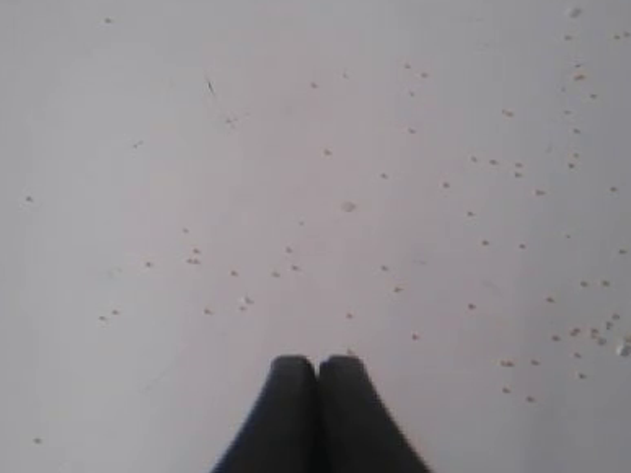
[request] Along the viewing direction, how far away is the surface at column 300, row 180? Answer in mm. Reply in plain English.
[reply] The camera is 300 mm from the surface at column 300, row 180.
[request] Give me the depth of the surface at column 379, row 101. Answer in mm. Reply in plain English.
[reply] It's roughly 301 mm from the lens.
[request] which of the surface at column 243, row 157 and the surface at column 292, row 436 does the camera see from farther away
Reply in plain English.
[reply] The surface at column 243, row 157, it's more distant.
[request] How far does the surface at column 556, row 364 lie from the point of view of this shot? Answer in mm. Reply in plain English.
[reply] About 291 mm from the camera.
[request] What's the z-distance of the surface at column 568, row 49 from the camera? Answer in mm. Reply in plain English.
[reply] That's 298 mm.
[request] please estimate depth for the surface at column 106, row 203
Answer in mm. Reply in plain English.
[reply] Looks like 303 mm.
